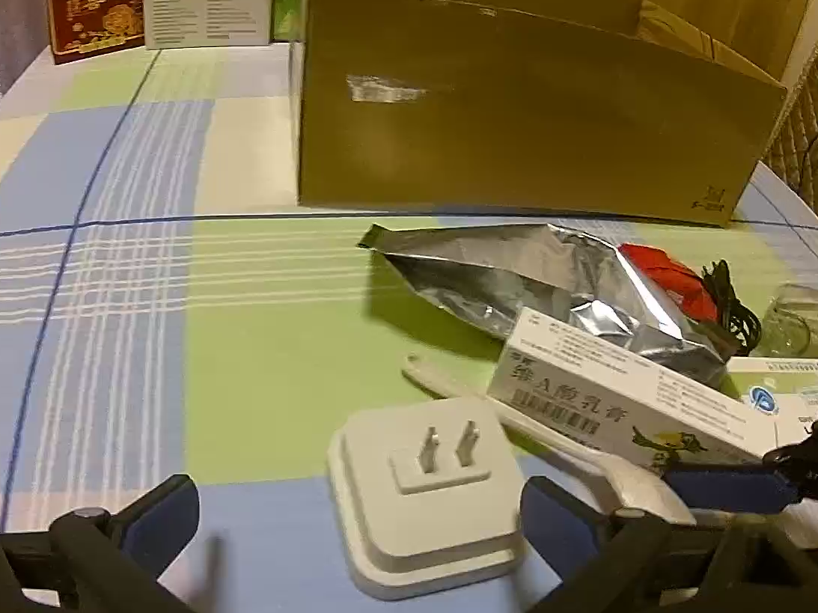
Would placing the white plug adapter require more free space than placing the big cardboard box near (494, 82)? Answer: no
When packing a bag, which of the white plug adapter or the big cardboard box near (494, 82) is the bulkier item to fit in? Answer: the big cardboard box
